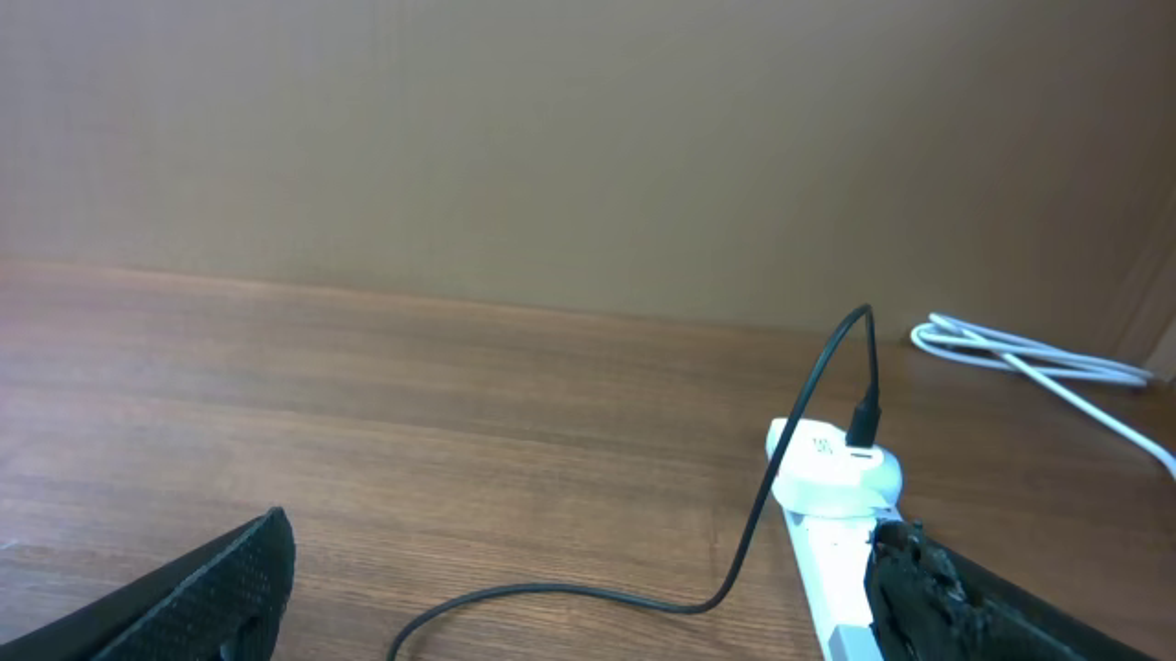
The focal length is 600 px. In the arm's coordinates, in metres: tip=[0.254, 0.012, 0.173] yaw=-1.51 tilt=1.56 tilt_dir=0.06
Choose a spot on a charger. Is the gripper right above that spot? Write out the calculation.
Charger: at (735, 570)
Where the gripper would land: below the image
Offset right in the image ≈ 0.099 m
Offset up in the image ≈ 0.172 m
Image right, in the arm's axes = (cos(yaw), sin(yaw)) = (cos(-1.51), sin(-1.51)) = (0.061, -0.998)
Image up, in the arm's axes = (-sin(yaw), cos(yaw)) = (0.998, 0.061)
Move = offset right × image right + offset up × image up = 0.099 × (0.061, -0.998) + 0.172 × (0.998, 0.061) = (0.178, -0.088) m
Goal = tip + move = (0.254, 0.012) + (0.178, -0.088) = (0.432, -0.076) m
Length of the move = √(0.178² + (-0.088)²) = 0.199 m
Lined up (within 0.02 m)? 0.199 ≥ 0.02, so no
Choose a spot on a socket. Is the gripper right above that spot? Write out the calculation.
Socket: at (836, 496)
Where the gripper would land: below the image
Offset right in the image ≈ 0.153 m
Offset up in the image ≈ 0.191 m
Image right, in the arm's axes = (cos(yaw), sin(yaw)) = (cos(-1.51), sin(-1.51)) = (0.061, -0.998)
Image up, in the arm's axes = (-sin(yaw), cos(yaw)) = (0.998, 0.061)
Move = offset right × image right + offset up × image up = 0.153 × (0.061, -0.998) + 0.191 × (0.998, 0.061) = (0.200, -0.141) m
Goal = tip + move = (0.254, 0.012) + (0.200, -0.141) = (0.454, -0.129) m
Length of the move = √(0.200² + (-0.141)²) = 0.245 m
Lined up (within 0.02 m)? 0.245 ≥ 0.02, so no
